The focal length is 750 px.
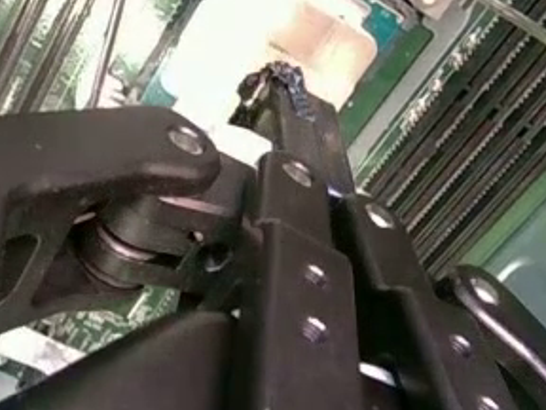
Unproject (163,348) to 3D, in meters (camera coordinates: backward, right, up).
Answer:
(-0.081, -0.012, -0.015)

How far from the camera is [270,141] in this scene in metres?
0.15

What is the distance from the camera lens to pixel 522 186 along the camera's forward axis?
21.1 cm

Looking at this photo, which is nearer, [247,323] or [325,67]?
[247,323]

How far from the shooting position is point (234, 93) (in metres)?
0.19

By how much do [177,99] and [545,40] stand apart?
94 mm

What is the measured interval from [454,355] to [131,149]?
51mm

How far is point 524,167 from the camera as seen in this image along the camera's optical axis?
0.681 feet

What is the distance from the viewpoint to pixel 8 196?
0.275 feet

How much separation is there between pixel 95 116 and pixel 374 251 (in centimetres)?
4.8

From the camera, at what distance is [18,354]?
0.24 meters

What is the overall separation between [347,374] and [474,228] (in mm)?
147

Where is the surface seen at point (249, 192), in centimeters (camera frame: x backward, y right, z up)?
(-12.0, -0.4, 0.2)

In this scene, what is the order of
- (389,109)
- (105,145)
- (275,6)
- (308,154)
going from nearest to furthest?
(105,145) → (308,154) → (275,6) → (389,109)

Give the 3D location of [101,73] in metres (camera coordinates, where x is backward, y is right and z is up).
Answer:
(-0.189, -0.044, 0.034)

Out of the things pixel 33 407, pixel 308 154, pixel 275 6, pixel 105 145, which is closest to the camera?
pixel 33 407

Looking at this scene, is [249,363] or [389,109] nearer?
[249,363]

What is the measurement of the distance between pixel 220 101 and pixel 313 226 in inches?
3.31

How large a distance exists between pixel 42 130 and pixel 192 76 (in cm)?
9.0

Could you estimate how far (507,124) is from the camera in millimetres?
202

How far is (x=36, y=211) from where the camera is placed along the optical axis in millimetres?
92

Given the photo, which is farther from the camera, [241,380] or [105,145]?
[105,145]

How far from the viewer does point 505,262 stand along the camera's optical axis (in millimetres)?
222
